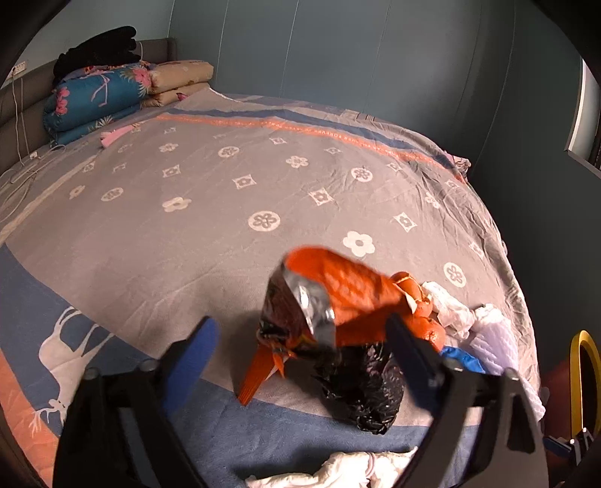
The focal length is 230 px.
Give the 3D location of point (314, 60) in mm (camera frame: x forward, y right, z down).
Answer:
(1131, 93, -1308)

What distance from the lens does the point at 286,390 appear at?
162 mm

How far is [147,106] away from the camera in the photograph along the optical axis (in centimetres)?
100.7

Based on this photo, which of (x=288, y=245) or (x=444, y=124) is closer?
(x=288, y=245)

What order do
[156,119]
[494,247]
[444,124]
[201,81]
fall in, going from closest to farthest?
[494,247]
[156,119]
[444,124]
[201,81]

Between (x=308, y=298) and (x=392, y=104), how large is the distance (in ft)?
5.225

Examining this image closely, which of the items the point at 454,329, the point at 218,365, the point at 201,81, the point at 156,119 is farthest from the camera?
the point at 201,81

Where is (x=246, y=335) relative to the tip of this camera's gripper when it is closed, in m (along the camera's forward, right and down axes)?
(0.065, -0.048, 0.037)

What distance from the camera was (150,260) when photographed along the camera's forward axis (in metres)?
0.234

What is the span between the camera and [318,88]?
1264 millimetres

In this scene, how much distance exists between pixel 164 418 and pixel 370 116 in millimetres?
1561

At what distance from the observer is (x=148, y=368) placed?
0.199 feet

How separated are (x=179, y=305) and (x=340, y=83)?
1.596m

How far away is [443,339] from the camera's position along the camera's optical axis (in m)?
0.180

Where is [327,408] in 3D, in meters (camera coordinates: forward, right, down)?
(0.154, 0.021, 0.122)

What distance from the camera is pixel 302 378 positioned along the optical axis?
0.171m

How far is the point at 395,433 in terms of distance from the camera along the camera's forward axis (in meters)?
0.137

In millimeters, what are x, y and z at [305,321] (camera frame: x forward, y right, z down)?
(91, 2, 27)

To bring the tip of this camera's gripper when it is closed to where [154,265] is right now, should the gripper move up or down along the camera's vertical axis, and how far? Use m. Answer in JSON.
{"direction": "up", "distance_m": 0.023}

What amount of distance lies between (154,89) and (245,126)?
101.3cm

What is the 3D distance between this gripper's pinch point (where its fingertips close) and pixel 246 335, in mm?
89

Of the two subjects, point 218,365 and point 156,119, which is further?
point 156,119

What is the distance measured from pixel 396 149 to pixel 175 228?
60.7cm

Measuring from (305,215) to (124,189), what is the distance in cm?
34.4

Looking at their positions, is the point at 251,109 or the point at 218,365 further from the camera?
the point at 251,109

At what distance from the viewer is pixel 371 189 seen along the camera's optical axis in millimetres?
400

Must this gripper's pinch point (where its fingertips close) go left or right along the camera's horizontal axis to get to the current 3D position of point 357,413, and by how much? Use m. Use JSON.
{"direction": "right", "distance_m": 0.040}
